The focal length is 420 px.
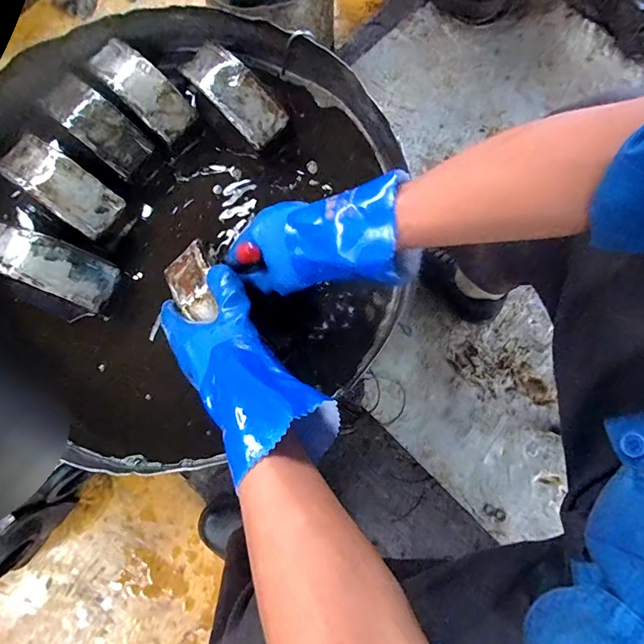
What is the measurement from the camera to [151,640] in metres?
0.77

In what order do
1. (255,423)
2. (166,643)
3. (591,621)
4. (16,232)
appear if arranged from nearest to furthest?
(591,621) → (255,423) → (16,232) → (166,643)

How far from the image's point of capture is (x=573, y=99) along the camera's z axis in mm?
1027

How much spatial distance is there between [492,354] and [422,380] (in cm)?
15.6

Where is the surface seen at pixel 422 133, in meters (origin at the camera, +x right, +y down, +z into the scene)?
(0.230, -0.432, 0.954)

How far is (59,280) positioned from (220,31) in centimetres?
38.6

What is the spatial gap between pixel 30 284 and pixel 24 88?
0.27 m

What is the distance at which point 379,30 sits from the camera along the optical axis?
101.5 cm

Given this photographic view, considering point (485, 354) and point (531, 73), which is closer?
point (485, 354)

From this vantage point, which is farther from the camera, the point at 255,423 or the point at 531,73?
the point at 531,73

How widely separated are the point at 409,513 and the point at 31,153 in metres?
0.81

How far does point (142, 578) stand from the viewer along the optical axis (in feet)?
2.57

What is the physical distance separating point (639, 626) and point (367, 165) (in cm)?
51.4

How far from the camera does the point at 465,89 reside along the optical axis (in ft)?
3.29

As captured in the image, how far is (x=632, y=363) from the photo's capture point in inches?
15.18

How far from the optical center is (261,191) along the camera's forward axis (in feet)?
1.78

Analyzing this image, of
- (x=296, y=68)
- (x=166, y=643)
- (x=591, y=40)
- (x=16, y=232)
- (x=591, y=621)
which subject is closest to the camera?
(x=591, y=621)

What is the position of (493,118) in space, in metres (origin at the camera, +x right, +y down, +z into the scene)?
(0.408, -0.484, 0.991)

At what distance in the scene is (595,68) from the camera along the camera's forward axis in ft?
3.33

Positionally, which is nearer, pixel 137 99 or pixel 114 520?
pixel 137 99

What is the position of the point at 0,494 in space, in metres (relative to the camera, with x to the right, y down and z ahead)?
(-0.550, 0.295, 0.712)

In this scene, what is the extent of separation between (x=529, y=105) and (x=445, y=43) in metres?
0.25

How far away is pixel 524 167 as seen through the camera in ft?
0.94
